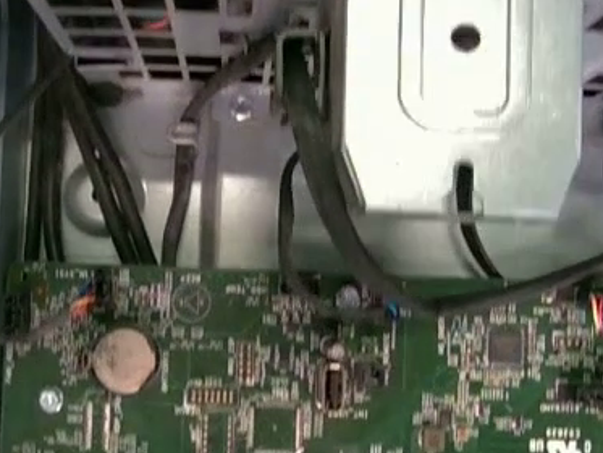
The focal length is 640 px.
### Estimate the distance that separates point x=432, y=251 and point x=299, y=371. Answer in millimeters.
Somewhere around 63 mm.

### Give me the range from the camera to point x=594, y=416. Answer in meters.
Roughly 0.214 m from the viewpoint.

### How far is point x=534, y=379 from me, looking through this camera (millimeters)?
Somewhere near 213 mm.

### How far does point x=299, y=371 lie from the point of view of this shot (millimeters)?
Around 205 mm.

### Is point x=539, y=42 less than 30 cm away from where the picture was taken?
yes

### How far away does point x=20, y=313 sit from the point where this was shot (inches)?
About 7.5 in from the camera.

